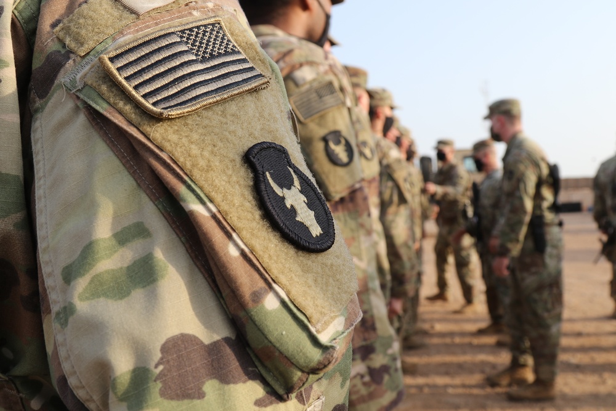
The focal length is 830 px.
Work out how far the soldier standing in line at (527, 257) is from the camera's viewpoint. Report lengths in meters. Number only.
4.83
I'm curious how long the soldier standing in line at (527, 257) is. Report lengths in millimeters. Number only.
1733
